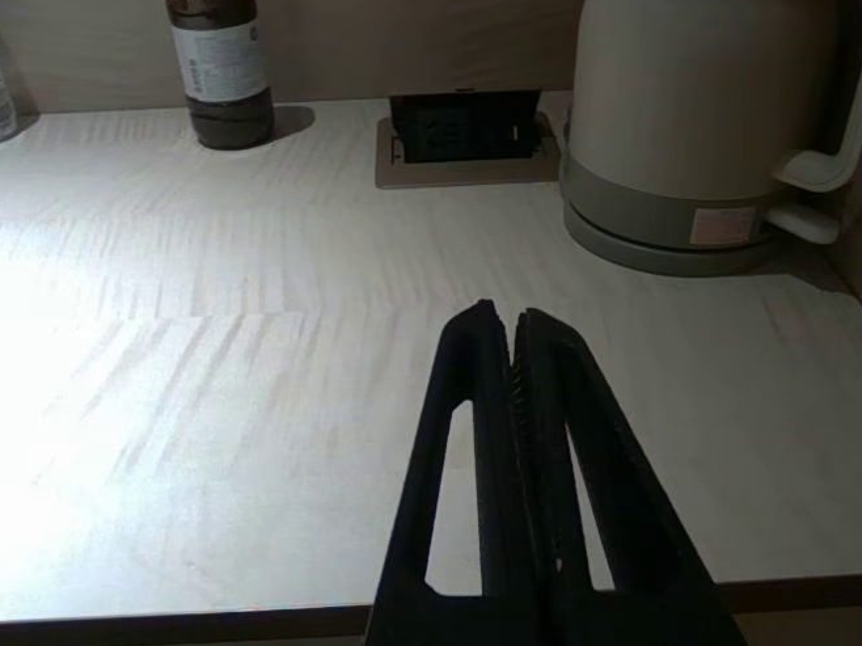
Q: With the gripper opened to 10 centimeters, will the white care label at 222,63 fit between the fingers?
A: yes
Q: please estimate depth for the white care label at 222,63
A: 61.3 centimeters
